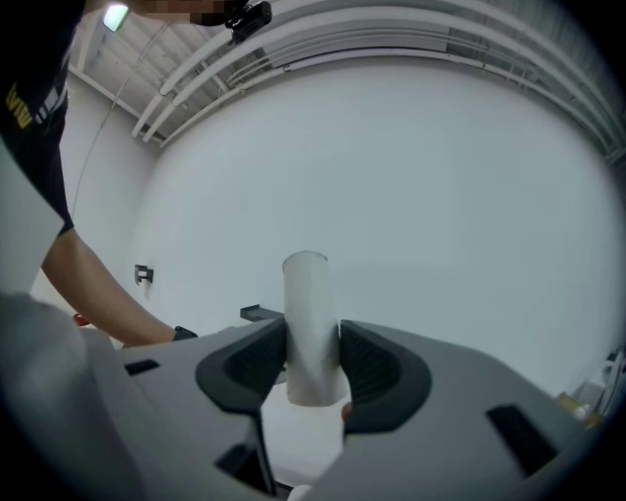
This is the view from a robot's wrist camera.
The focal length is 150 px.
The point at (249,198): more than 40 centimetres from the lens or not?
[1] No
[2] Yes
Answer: 2
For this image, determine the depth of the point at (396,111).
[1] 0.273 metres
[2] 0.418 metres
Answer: 2
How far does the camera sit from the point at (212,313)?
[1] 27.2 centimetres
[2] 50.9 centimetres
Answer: 2
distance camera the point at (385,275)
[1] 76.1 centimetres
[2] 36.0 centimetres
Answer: 2
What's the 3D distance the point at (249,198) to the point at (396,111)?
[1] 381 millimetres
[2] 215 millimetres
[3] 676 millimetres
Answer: 3
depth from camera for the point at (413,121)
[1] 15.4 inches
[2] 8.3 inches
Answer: 1
